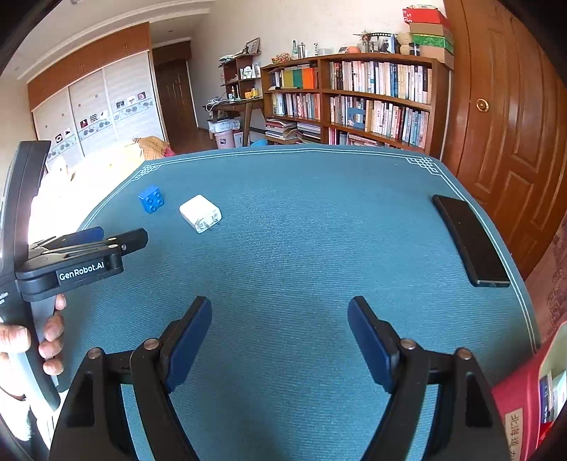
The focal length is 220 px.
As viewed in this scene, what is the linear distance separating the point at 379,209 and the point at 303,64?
5.567 feet

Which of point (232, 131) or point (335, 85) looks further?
point (232, 131)

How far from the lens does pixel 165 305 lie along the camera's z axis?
18.6 centimetres

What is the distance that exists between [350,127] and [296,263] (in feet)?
4.474

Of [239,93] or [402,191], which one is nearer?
[402,191]

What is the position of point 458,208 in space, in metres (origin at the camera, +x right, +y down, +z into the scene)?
(0.265, -0.050, 0.238)

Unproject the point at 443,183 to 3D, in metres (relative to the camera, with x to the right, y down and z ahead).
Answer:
(0.310, -0.111, 0.314)

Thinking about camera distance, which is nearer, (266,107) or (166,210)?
(166,210)

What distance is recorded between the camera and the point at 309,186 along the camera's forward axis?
1.042 feet

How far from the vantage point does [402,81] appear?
0.784 m

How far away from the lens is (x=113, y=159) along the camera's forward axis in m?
0.977

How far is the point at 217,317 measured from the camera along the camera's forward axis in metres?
0.176

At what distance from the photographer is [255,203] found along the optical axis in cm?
29.5

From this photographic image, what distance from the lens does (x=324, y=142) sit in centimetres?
146.2

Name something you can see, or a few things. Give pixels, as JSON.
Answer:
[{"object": "red tin", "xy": [525, 408]}]

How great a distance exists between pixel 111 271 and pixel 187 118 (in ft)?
17.285

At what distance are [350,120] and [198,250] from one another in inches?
54.95

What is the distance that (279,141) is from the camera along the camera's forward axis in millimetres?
1822
